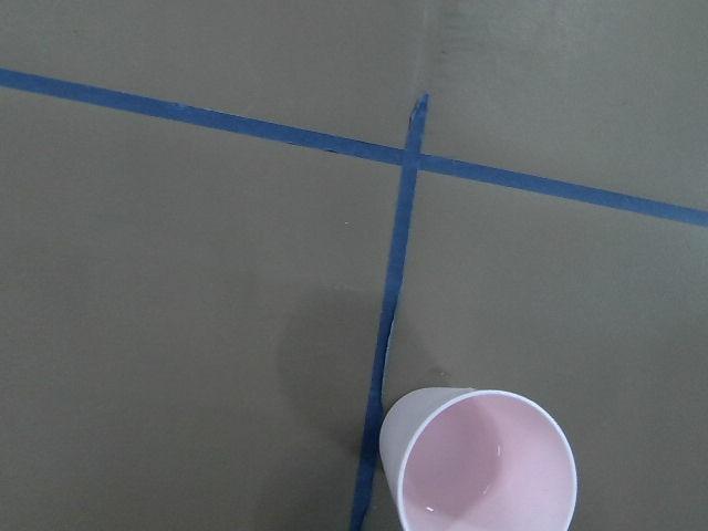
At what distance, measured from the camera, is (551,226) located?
312mm

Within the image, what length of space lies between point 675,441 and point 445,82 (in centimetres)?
25.9

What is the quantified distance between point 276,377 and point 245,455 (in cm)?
4.3

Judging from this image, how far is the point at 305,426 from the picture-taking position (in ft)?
0.910

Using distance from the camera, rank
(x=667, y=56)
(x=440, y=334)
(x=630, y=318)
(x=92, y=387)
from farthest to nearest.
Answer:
(x=667, y=56), (x=630, y=318), (x=440, y=334), (x=92, y=387)

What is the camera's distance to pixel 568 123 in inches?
12.62

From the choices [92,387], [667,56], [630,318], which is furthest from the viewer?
[667,56]

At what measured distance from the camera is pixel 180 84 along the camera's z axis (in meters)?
0.284

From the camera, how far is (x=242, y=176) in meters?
0.285

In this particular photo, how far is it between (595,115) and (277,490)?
0.293 m

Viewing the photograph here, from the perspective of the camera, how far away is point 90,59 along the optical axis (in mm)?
277

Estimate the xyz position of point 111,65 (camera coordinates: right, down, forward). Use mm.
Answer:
(-132, -110, 278)

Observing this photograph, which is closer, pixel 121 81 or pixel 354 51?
pixel 121 81

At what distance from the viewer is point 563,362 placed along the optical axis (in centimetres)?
30.5

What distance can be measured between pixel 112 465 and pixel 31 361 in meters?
0.066

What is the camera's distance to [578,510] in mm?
298

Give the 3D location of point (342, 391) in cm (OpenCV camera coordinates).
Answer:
(-0.7, 6.7, 28.2)

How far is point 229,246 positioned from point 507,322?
0.541ft

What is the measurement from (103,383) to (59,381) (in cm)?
2.1

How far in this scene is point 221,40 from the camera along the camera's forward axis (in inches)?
11.40

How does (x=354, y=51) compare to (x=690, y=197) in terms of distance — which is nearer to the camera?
(x=354, y=51)

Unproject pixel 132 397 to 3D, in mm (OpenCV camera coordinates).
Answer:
(-114, 67, 265)

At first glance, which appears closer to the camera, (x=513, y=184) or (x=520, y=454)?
(x=520, y=454)
